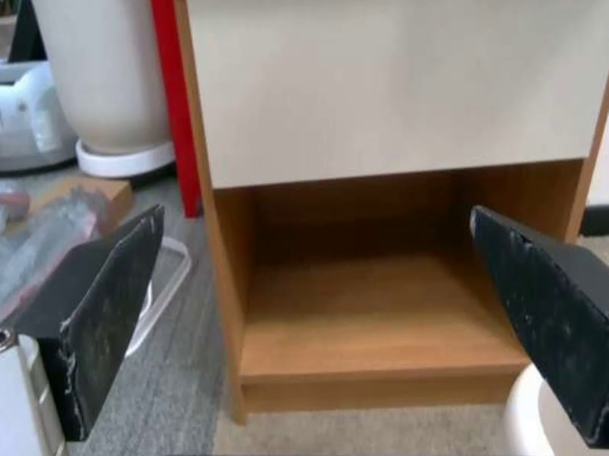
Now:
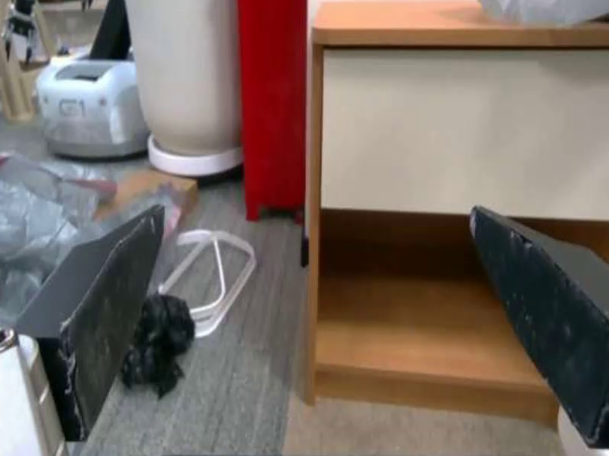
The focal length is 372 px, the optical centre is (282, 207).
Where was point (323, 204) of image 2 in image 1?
[214, 183]
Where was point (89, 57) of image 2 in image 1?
[7, 60]
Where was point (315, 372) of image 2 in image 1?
[240, 386]
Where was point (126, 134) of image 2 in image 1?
[55, 140]
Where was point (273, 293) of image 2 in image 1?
[207, 296]
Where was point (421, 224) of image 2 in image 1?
[369, 197]
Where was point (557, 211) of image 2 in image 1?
[499, 155]
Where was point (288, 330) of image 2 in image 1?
[222, 337]
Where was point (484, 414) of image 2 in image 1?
[440, 406]
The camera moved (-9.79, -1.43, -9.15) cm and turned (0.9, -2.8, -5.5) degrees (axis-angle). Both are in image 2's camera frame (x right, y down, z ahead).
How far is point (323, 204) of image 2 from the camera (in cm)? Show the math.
Match in image 1: (214, 183)
Lens distortion: small
Corrected for the turn = (214, 183) rotated by (-0.9, 2.8, 5.5) degrees = (235, 184)
Parallax in x = 235 - 323 = -88 px
Pixels from centre = 235 - 282 = -47 px
Depth = (focal length · move right - pixels from centre · move ahead) / parallax = (372 · (-9.79) - (-47) · (-9.15)) / (-88) = (-3641.88 - 430.05) / (-88) = -4071.93 / (-88) = 46.3 cm
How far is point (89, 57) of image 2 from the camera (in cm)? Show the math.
Match in image 1: (7, 60)
Lens distortion: small, but non-square pixels can throw off triangulation
Estimated depth ≈ 141.7 cm
